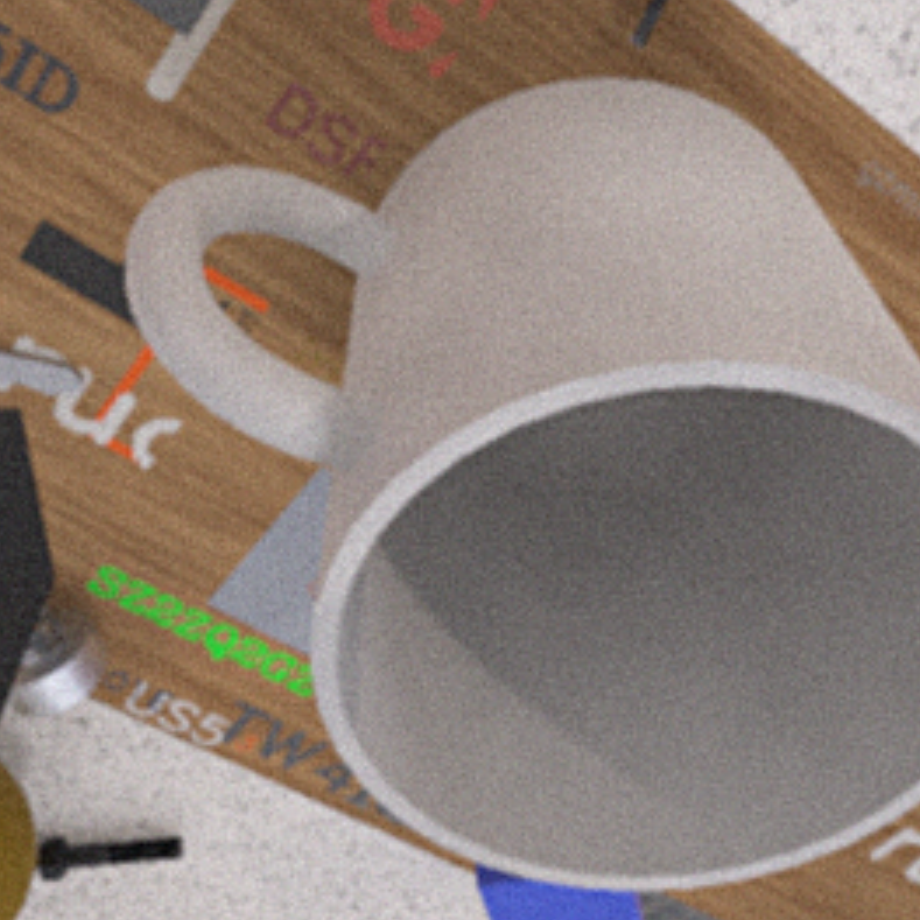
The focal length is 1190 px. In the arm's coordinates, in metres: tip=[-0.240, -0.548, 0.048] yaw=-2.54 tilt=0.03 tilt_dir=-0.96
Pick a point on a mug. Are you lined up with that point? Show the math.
Mug: pixel (634, 543)
Going straight down, the gripper lands at: (504, 133)
Gap right in the picture ≈ 0.029 m
Gap up in the picture ≈ -0.076 m
Picture right, in the arm's axes = (cos(yaw), sin(yaw)) = (cos(-2.54), sin(-2.54)) = (-0.824, -0.566)
Picture up, in the arm's axes = (-sin(yaw), cos(yaw)) = (0.566, -0.824)
Move = gap right × picture right + gap up × picture up = 0.029 × (-0.824, -0.566) + (-0.076) × (0.566, -0.824) = (-0.067, 0.046) m
Target = tip + move = (-0.240, -0.548) + (-0.067, 0.046) = (-0.307, -0.502) m
Length of the move = √((-0.067)² + 0.046²) = 0.081 m
Lined up (within 0.02 m)? 0.081 ≥ 0.02, so no
